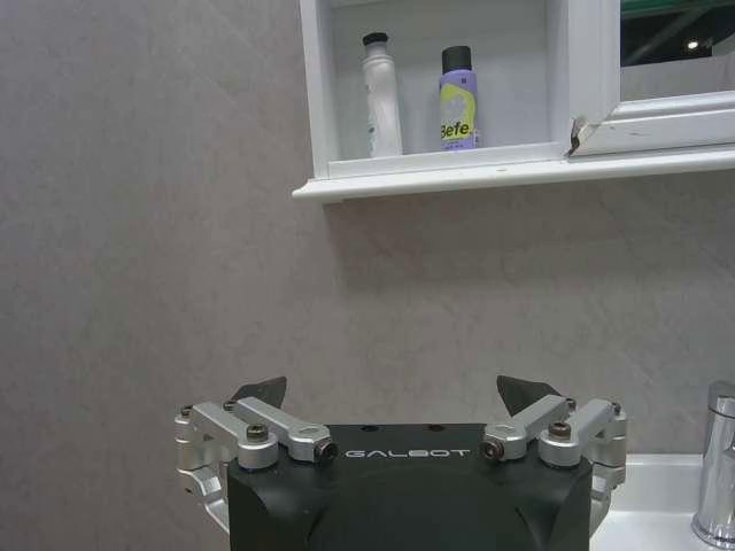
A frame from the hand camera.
Checking: how far is the surface at (56, 392) from my camera right now? [inches] Round it. Leave out the unit. 28
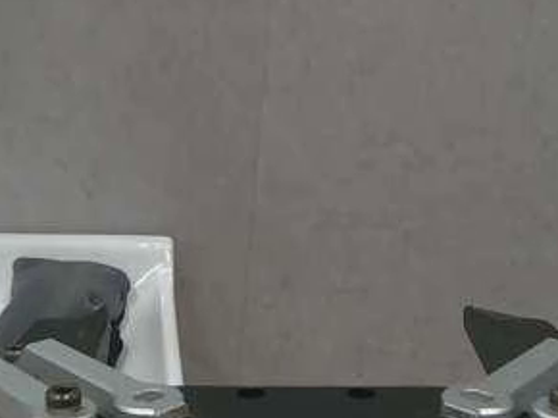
Checking: how far is the surface at (287, 64) from my camera right now? [inches] Round it. Leave out the unit. 28
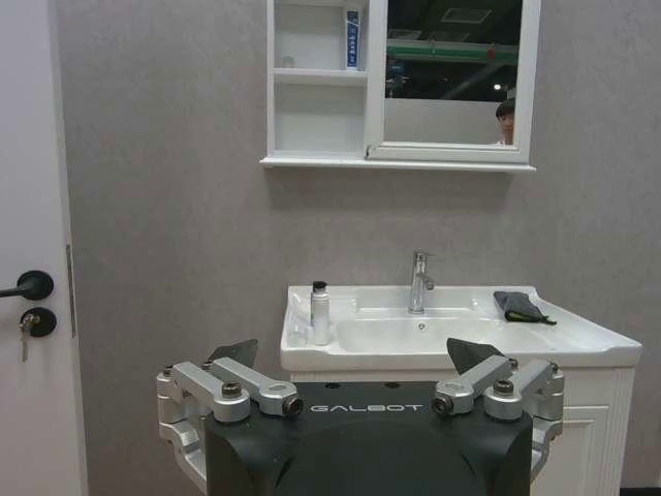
Checking: how far is the surface at (125, 272) from my camera right now? [inches] Round it. Leave out the unit. 48
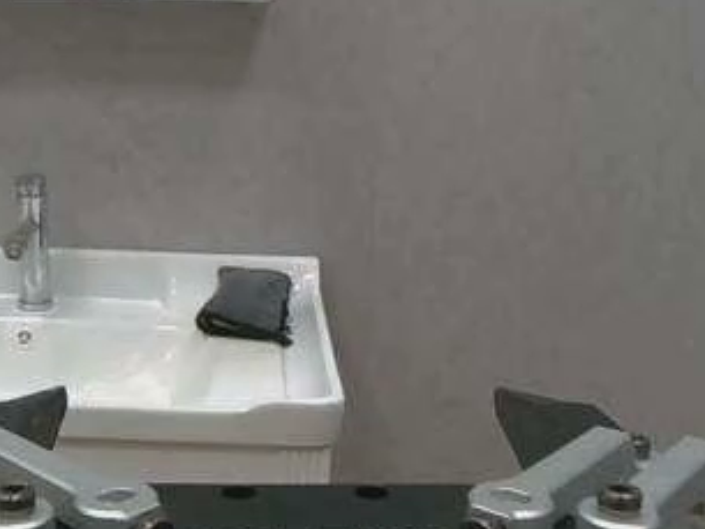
Checking: how far is the surface at (595, 151) from my camera right now? [inches] Round it. Leave out the unit. 53
